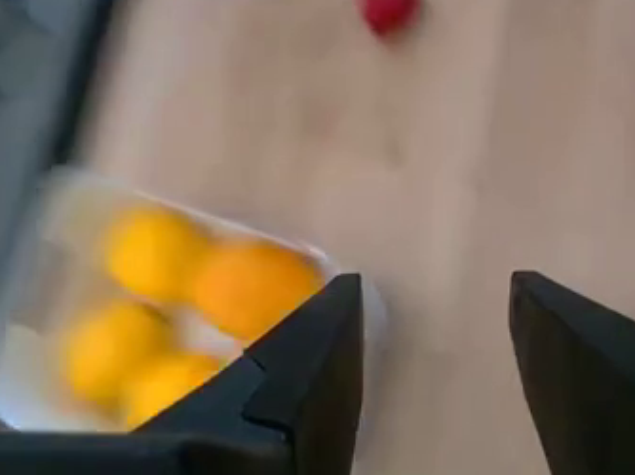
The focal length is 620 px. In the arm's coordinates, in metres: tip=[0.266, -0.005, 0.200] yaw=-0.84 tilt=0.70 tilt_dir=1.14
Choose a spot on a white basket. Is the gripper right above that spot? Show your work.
White basket: at (31, 331)
Where the gripper would land: (538, 356)
Error right in the image ≈ -0.275 m
Error up in the image ≈ 0.017 m
Image right, in the arm's axes = (cos(yaw), sin(yaw)) = (cos(-0.84), sin(-0.84)) = (0.667, -0.745)
Image up, in the arm's axes = (-sin(yaw), cos(yaw)) = (0.745, 0.667)
Move = error right × image right + error up × image up = -0.275 × (0.667, -0.745) + 0.017 × (0.745, 0.667) = (-0.171, 0.216) m
New position = tip + move = (0.266, -0.005) + (-0.171, 0.216) = (0.095, 0.211) m
Distance to move = √((-0.171)² + 0.216²) = 0.275 m
Lined up (within 0.02 m)? 0.275 ≥ 0.02, so no
